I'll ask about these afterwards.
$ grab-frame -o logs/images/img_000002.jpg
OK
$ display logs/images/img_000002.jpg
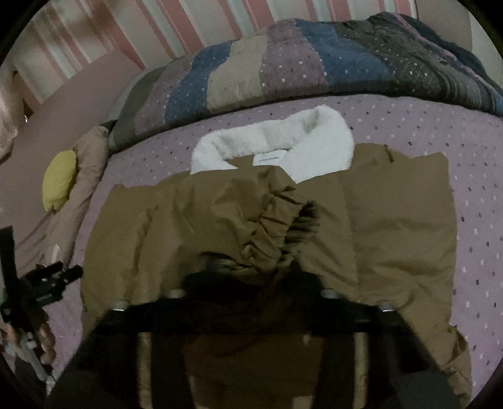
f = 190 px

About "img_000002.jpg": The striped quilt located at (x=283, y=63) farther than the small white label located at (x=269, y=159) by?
About 97 millimetres.
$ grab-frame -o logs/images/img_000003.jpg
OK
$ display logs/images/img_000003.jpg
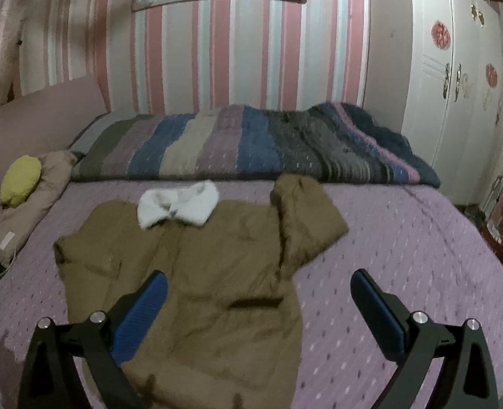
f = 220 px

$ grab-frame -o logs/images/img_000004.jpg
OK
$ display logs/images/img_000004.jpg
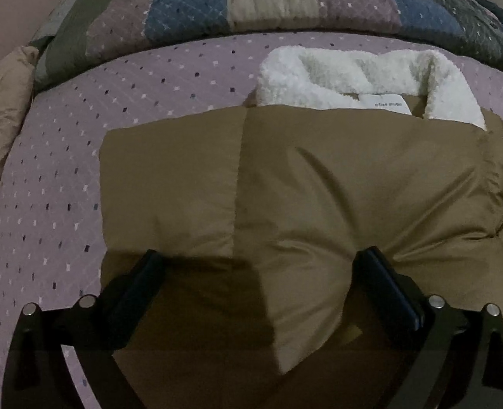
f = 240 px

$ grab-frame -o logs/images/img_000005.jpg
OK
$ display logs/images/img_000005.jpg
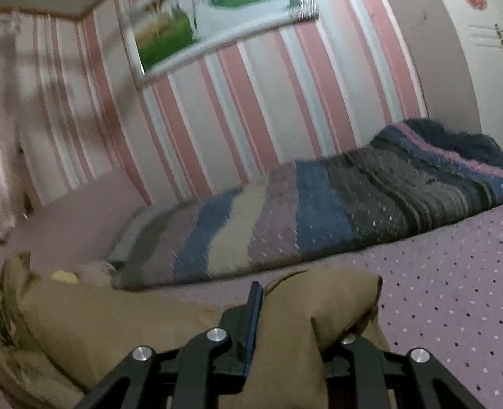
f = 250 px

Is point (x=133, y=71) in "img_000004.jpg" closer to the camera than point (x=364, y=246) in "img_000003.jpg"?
Yes.
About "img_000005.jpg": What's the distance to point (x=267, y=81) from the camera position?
About 1456 millimetres.
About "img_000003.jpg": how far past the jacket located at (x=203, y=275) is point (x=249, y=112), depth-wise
About 907 millimetres.
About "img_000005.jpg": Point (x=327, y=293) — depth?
About 83 millimetres.
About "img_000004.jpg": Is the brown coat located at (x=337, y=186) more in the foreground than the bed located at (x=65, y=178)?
Yes.
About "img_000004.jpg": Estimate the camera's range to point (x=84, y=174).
About 253 millimetres.
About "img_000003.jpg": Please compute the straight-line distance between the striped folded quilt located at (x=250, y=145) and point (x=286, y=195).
About 379 millimetres.
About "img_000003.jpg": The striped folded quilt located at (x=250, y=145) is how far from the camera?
About 926 millimetres.
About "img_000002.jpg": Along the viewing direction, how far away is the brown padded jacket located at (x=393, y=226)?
About 144 millimetres.
